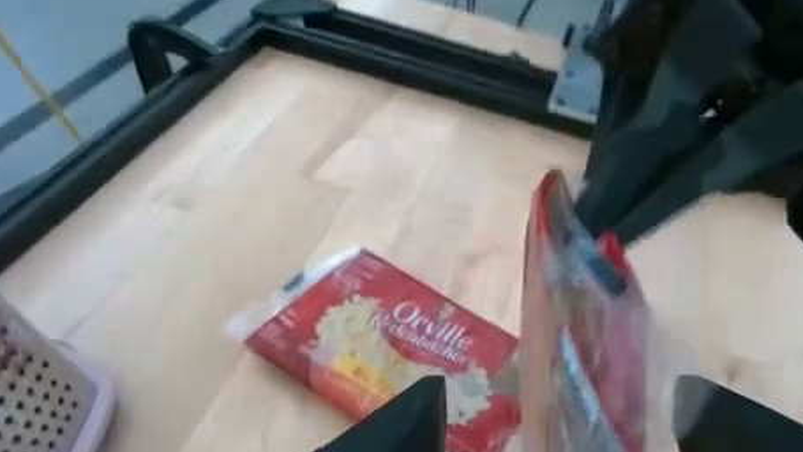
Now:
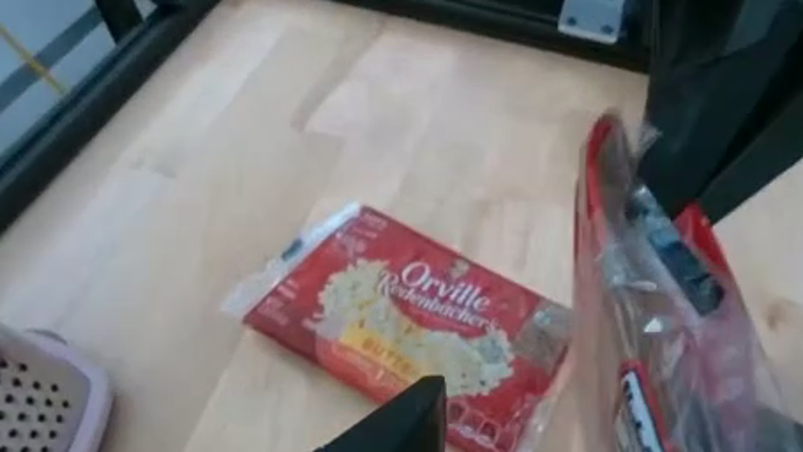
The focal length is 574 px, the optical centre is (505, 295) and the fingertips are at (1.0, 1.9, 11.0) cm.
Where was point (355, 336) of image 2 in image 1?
[347, 364]
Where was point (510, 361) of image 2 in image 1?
[488, 395]
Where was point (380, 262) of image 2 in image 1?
[374, 299]
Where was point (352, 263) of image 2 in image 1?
[348, 299]
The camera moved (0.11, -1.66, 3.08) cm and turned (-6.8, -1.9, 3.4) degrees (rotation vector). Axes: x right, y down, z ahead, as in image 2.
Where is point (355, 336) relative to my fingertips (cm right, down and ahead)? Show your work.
Match in image 1: (347, 364)
Lens distortion: small
With the camera's turn undone = (347, 364) rotated by (6.8, 1.9, -3.4) degrees = (371, 304)
Parallax in y = 304 - 336 = -32 px
Pixels from centre = 304 - 295 = 9 px
Depth = (focal length * move down - pixels from centre * move ahead) / parallax = (574 * (-1.66) - 9 * 3.08) / (-32) = (-952.84 - 27.72) / (-32) = -980.56 / (-32) = 30.6 cm
Right of the camera = (x - centre x) * depth / focal length = (355 - 505) * 30.6 / 574 = -8.0 cm
Down from the camera = (y - centre y) * depth / focal length = (336 - 295) * 30.6 / 574 = 2.2 cm
Offset = (right, down, depth) - fingertips = (-8.0, 2.2, 30.6) - (1.0, 1.9, 11.0) = (-9.0, 0.3, 19.6) cm
Would the fingertips close on that exact spot? no
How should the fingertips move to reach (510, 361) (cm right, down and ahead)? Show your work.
Match in image 1: (488, 395)
Lens distortion: small
With the camera's turn undone = (488, 395) rotated by (6.8, 1.9, -3.4) degrees = (511, 326)
Parallax in y = 326 - 361 = -35 px
Pixels from centre = 326 - 295 = 31 px
Depth = (focal length * move down - pixels from centre * move ahead) / parallax = (574 * (-1.66) - 31 * 3.08) / (-35) = (-952.84 - 95.48) / (-35) = -1048.32 / (-35) = 30.0 cm
Right of the camera = (x - centre x) * depth / focal length = (510 - 505) * 30.0 / 574 = 0.3 cm
Down from the camera = (y - centre y) * depth / focal length = (361 - 295) * 30.0 / 574 = 3.4 cm
Offset = (right, down, depth) - fingertips = (0.3, 3.4, 30.0) - (1.0, 1.9, 11.0) = (-0.7, 1.5, 19.0) cm
Would the fingertips close on that exact spot? no
